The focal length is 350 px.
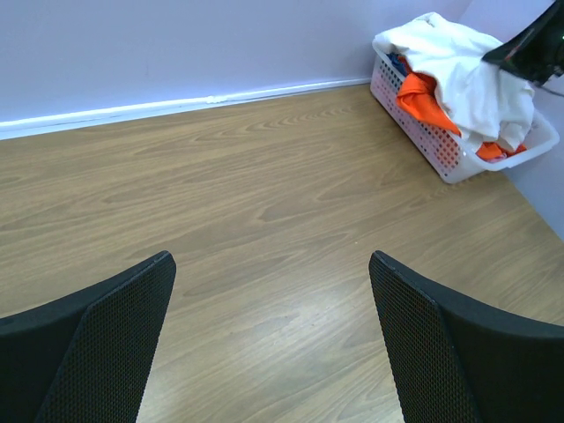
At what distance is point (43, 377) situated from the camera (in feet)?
0.228

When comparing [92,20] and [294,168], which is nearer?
[92,20]

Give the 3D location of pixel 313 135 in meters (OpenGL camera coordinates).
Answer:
(0.054, 0.149, -0.641)

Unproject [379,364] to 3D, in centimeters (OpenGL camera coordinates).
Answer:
(12.5, -19.6, -45.3)

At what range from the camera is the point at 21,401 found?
0.066 metres

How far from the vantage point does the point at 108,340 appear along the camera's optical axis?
0.095 m

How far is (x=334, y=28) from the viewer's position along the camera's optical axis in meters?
0.627

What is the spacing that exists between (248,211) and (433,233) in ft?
1.048

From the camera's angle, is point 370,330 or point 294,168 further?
point 294,168

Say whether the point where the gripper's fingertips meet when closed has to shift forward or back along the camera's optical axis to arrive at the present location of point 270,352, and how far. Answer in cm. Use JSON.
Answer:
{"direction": "forward", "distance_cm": 27.7}

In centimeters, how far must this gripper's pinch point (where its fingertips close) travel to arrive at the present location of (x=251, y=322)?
31.5

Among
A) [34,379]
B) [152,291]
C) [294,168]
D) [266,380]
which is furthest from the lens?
[294,168]

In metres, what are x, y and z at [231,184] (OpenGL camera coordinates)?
(-0.083, 0.048, -0.539)

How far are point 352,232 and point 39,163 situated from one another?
467 mm

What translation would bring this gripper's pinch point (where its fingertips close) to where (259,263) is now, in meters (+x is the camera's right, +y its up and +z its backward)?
(-0.028, -0.047, -0.334)

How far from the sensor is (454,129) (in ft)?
1.870

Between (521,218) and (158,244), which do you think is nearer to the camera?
(158,244)

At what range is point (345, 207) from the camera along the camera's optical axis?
1.877ft

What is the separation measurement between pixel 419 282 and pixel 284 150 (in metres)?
0.518

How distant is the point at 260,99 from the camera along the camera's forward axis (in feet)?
2.151

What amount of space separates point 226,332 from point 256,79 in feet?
1.497

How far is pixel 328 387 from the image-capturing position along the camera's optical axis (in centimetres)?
42.3

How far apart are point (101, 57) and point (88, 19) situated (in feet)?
0.182

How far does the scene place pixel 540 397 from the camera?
0.055m

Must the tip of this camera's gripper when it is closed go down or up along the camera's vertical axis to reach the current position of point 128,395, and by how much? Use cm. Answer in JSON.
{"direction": "down", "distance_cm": 3.7}

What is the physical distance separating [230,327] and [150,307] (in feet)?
1.067

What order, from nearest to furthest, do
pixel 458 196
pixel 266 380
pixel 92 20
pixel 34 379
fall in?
pixel 34 379
pixel 266 380
pixel 92 20
pixel 458 196
